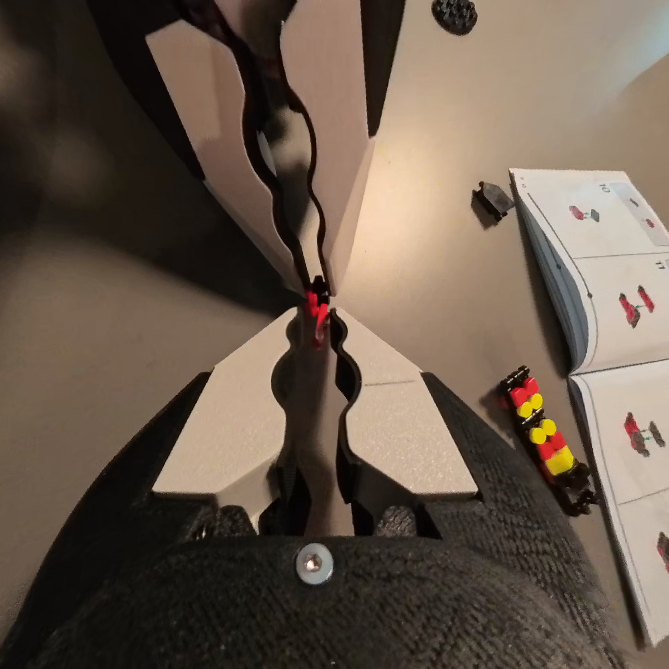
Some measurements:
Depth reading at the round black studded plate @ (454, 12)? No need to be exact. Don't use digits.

nine inches

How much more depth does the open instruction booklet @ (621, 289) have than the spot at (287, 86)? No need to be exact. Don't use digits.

three inches

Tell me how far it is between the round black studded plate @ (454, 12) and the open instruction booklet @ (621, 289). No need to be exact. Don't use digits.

eight inches

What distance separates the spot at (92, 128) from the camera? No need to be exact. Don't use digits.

six inches

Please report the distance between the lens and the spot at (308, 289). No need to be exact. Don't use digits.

six inches

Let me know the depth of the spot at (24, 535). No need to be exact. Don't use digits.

four inches

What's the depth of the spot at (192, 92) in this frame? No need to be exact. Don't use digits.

four inches

